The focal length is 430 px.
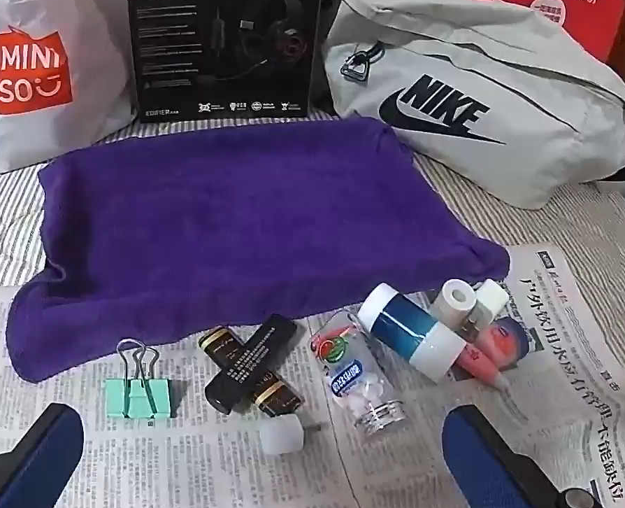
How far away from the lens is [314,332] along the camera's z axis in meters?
0.305

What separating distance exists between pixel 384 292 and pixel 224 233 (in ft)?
0.478

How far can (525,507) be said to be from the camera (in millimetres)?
65

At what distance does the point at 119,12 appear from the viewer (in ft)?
1.289

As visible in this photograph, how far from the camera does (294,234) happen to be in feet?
1.201

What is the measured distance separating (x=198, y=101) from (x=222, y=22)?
0.104 metres

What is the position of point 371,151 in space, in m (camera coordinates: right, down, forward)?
(0.064, -0.109, 0.448)

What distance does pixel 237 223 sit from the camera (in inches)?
14.45

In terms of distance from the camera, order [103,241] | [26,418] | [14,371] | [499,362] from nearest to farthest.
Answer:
[26,418], [14,371], [499,362], [103,241]

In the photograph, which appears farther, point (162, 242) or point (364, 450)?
point (162, 242)

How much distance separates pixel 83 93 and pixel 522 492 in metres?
0.463

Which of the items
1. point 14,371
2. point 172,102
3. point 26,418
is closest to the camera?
point 26,418

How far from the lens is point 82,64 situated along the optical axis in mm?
347

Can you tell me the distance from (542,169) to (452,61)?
0.149 meters

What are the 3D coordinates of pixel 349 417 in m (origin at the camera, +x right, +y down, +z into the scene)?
(0.025, 0.104, 0.260)

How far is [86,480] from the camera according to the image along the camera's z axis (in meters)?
0.204

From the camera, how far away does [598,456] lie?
246mm

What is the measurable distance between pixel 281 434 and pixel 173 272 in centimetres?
15.5

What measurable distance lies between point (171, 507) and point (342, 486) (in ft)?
0.326

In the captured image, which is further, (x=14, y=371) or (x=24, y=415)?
(x=14, y=371)

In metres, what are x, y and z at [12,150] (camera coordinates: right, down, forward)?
(-0.319, -0.120, 0.372)

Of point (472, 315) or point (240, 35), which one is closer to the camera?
point (472, 315)

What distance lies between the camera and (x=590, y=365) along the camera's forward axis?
1.003ft
